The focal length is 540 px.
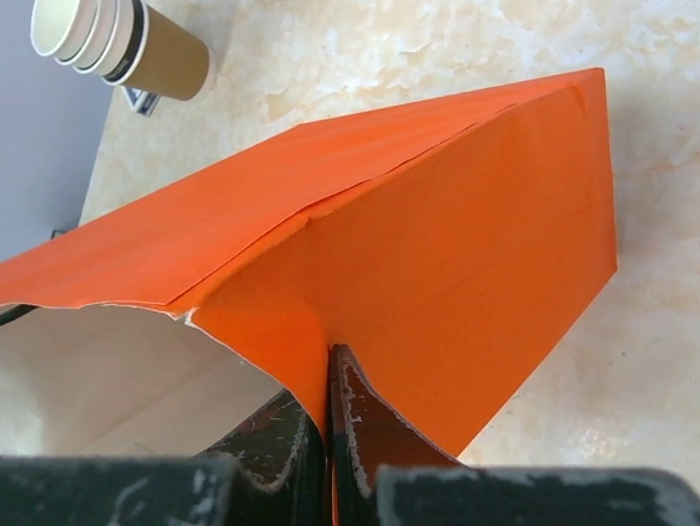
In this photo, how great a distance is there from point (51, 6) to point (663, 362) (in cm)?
55.4

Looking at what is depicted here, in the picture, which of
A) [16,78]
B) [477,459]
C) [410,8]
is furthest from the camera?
[16,78]

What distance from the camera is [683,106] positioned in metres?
0.301

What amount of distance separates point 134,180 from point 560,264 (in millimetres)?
554

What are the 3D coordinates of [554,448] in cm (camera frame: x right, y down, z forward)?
(12.4, 11.3, 32.3)

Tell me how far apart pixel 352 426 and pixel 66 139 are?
78.8cm

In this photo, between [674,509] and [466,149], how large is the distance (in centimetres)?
15.2

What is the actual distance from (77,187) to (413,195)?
0.750 meters

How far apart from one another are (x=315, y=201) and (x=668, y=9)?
0.293 m

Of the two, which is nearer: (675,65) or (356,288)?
(356,288)

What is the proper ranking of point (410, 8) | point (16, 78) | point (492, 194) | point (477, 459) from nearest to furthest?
point (492, 194), point (477, 459), point (410, 8), point (16, 78)

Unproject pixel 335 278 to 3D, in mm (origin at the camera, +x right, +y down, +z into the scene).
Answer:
(-4, 4, 133)

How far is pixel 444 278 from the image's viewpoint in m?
0.172

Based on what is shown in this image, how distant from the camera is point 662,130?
0.306 meters

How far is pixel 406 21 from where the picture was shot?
42.5 centimetres

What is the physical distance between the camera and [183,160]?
1.939ft

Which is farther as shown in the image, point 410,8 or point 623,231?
point 410,8

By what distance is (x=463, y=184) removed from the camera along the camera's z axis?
175 mm

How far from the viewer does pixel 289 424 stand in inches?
3.46

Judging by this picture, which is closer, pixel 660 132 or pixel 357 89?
pixel 660 132

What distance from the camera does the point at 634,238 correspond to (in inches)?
12.16

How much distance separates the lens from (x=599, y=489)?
3.3 cm

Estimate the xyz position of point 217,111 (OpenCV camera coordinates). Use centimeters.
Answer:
(-13.9, -15.9, 56.4)
